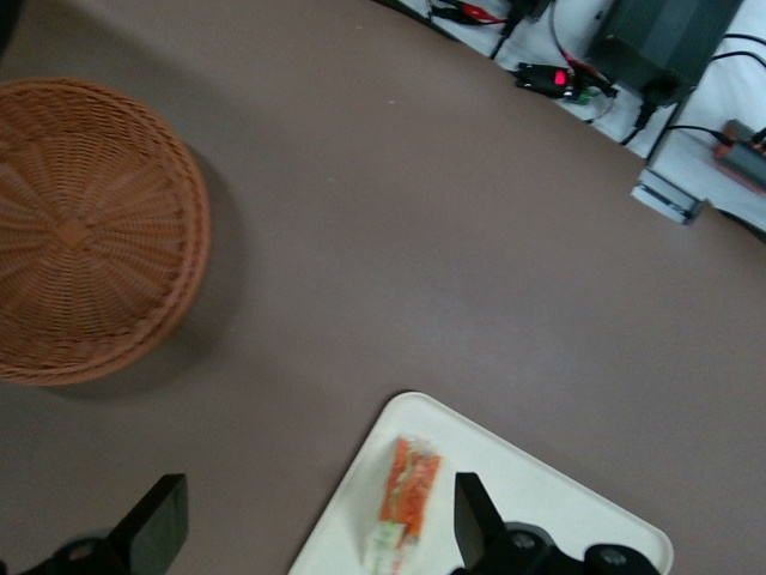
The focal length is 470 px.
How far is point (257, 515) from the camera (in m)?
0.495
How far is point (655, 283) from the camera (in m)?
0.545
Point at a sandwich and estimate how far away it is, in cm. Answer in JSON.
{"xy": [406, 484], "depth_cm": 47.9}
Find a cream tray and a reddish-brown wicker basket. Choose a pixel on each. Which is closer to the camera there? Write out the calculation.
Cream tray: pixel (528, 484), depth ≈ 52.1 cm
Reddish-brown wicker basket: pixel (85, 228), depth ≈ 47.1 cm
Comparison: 47.1 < 52.1
Closer: reddish-brown wicker basket
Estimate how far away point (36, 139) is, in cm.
47.4
